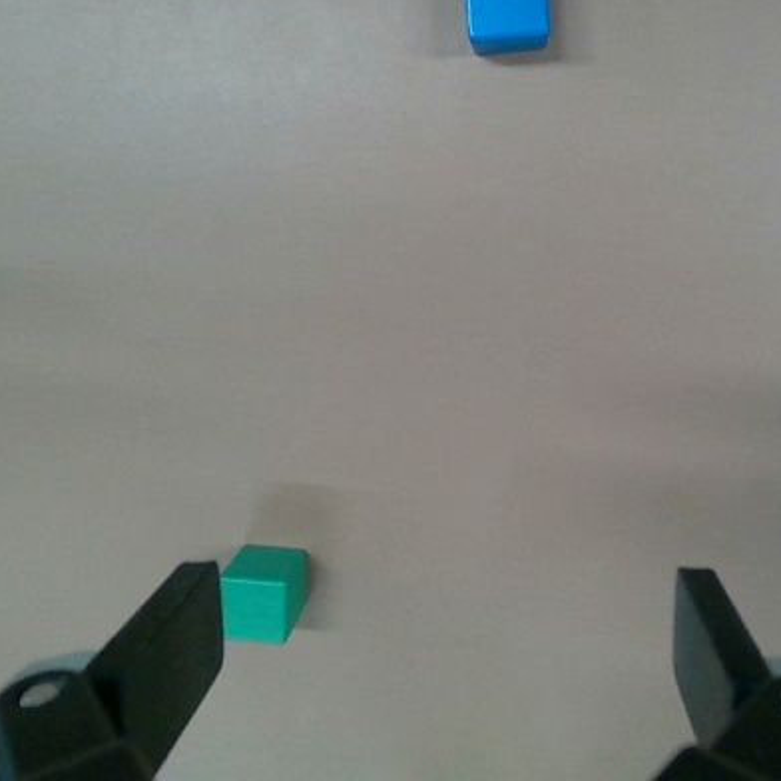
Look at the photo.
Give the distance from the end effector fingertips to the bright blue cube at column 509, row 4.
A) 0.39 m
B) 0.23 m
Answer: A
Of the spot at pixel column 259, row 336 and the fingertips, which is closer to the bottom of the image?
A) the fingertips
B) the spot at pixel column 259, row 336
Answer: A
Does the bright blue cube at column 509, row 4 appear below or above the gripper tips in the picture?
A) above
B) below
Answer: A
